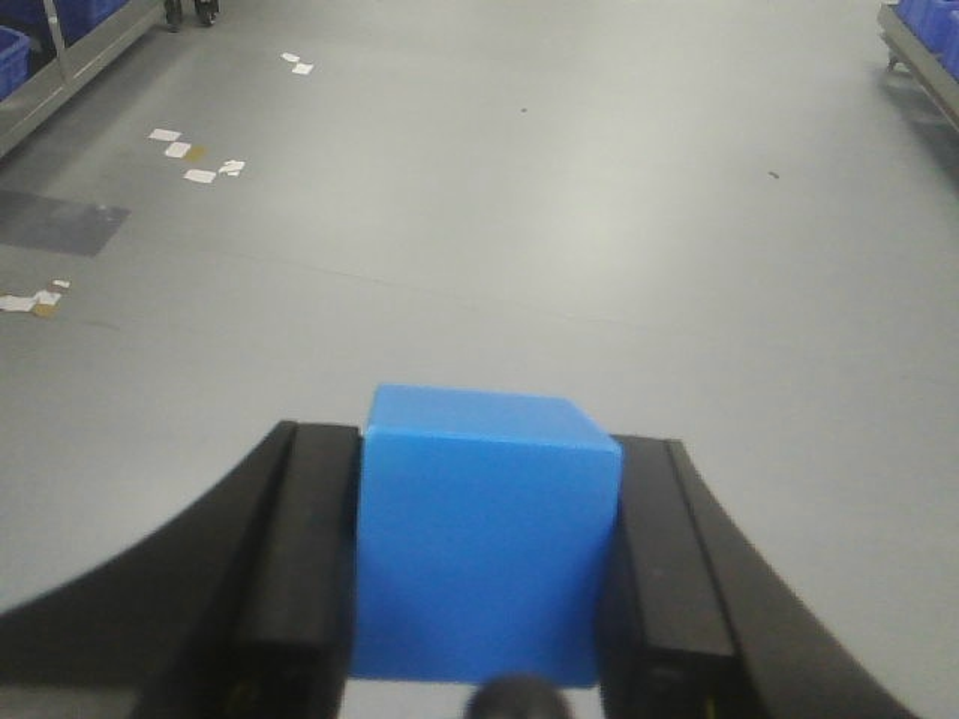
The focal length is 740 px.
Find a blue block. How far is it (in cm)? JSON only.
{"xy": [490, 490], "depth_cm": 10.2}
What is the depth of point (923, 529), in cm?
137.0
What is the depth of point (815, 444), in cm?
136.6
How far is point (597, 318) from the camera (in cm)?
154.7
